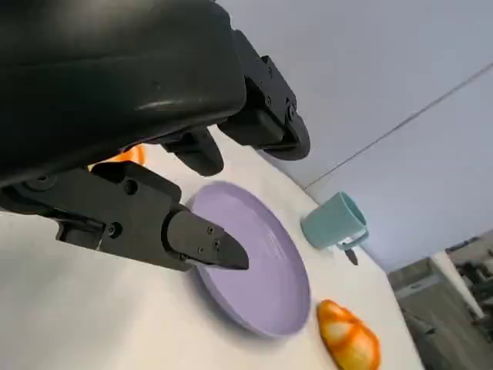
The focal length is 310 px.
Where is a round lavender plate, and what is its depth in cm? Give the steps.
Position in the image: (266, 297)
Opposite edges: (204, 187), (290, 334)
Span in pixels = sqrt((290 - 204)^2 + (334 - 187)^2) = 170 px
True span: about 19.2 cm
Depth = focal length * true span / span in pixels = 310 * 19.2 / 170 = 35.0 cm
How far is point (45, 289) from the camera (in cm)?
19.8
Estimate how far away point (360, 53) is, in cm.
50.6
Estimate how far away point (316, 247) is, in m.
0.57
